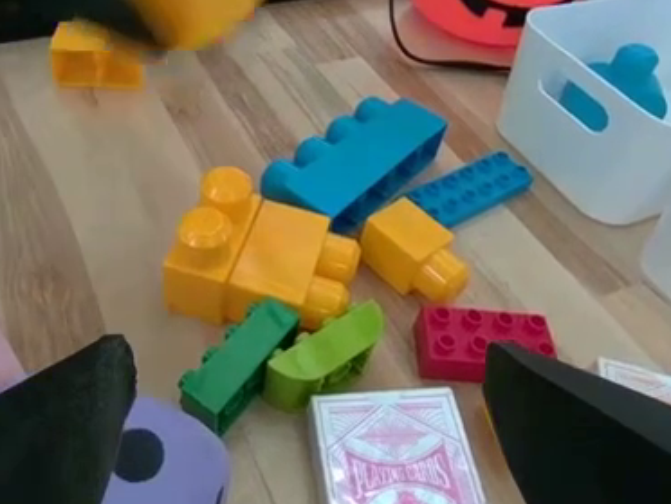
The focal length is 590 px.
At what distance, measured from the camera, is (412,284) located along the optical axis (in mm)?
327

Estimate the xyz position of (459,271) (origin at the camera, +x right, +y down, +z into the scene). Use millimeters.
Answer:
(63, 11, 317)

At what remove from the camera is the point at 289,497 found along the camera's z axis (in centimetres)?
24.9

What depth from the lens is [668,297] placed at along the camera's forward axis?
0.37 meters

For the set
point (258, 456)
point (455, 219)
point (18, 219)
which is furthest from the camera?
point (455, 219)

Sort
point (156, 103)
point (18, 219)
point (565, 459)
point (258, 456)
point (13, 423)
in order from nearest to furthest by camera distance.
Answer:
point (13, 423)
point (565, 459)
point (258, 456)
point (18, 219)
point (156, 103)

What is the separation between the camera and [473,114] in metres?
0.47

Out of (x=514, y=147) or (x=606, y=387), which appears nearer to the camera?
(x=606, y=387)

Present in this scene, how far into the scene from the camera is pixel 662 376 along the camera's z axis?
1.005 ft

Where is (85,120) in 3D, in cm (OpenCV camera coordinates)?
(-17.4, -9.2, 39.0)

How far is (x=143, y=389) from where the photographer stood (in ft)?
0.88

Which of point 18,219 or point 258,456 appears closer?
point 258,456

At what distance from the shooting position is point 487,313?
31.1cm

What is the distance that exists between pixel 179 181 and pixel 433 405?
20.6cm

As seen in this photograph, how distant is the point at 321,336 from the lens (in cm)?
27.1

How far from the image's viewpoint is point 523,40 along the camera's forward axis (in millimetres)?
405

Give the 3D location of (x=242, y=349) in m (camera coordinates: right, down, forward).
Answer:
(-0.042, 0.043, 0.258)

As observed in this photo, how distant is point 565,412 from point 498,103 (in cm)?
42.8

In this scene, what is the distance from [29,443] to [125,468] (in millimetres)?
114

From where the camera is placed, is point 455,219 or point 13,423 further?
point 455,219

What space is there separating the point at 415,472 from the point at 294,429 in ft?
0.19

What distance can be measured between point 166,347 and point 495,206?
23.1cm
